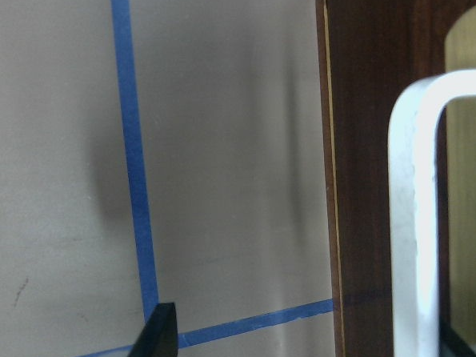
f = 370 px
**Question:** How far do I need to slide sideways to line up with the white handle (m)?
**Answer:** Right by 0.040 metres.

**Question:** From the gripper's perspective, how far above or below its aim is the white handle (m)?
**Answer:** Up by 0.084 metres.

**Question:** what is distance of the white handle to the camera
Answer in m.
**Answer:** 0.120 metres.

